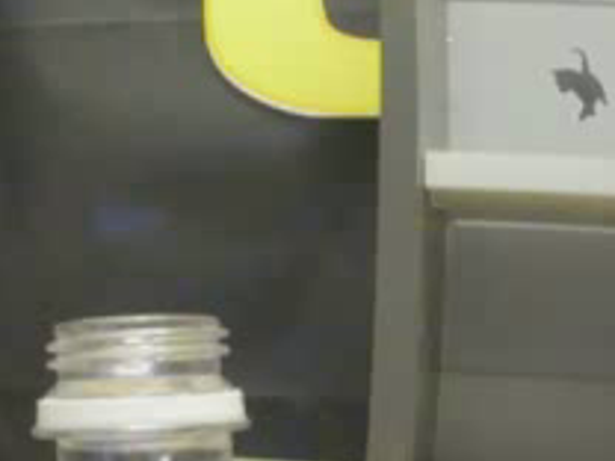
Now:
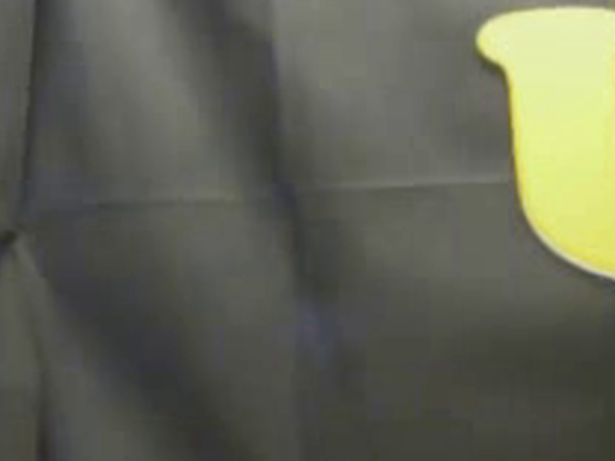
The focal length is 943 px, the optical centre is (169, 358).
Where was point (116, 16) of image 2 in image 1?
out of view
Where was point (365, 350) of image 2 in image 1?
[36, 187]
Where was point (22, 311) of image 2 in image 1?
out of view
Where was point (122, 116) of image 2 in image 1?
out of view
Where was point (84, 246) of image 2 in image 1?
out of view
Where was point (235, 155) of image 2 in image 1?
out of view
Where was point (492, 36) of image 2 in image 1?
out of view
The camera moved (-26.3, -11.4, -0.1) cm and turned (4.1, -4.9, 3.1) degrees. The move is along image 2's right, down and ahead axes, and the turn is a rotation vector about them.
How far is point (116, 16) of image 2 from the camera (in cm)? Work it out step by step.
In image 1: out of view, so can't triangulate
Depth ≈ 105.8 cm
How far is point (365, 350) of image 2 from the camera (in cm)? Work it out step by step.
In image 1: (36, 187)
Lens distortion: too large to triangulate
Depth ≈ 95.6 cm
